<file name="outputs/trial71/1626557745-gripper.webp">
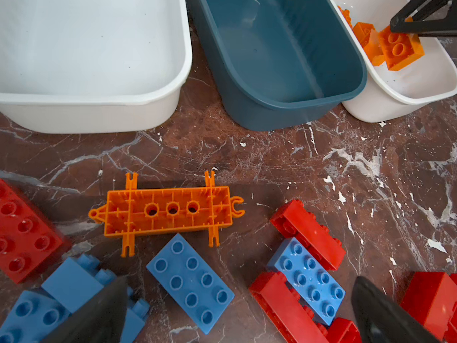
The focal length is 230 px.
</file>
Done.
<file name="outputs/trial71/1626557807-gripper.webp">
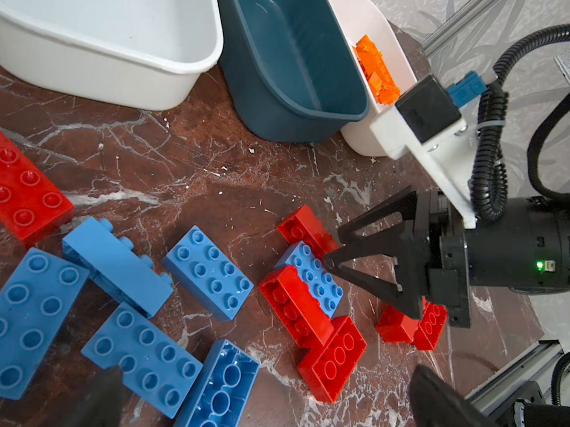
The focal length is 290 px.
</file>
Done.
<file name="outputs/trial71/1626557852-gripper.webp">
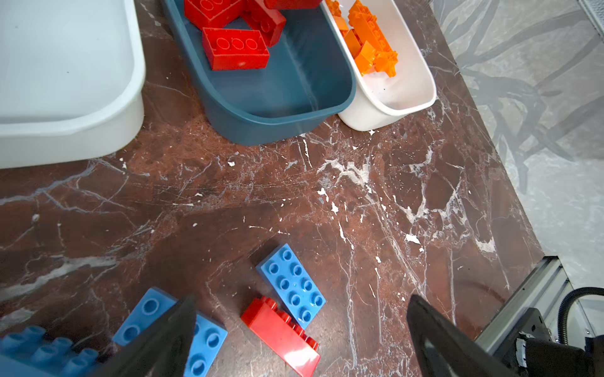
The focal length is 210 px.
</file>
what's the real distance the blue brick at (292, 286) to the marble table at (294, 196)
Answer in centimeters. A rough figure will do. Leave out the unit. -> 9
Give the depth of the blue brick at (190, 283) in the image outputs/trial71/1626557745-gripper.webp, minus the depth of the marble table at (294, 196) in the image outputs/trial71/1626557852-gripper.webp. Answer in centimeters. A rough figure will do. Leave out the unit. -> -7
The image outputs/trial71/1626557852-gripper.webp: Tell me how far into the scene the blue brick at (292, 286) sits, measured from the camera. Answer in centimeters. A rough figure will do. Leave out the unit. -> 19
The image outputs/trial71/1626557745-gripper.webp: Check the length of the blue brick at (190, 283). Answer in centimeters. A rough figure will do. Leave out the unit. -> 6
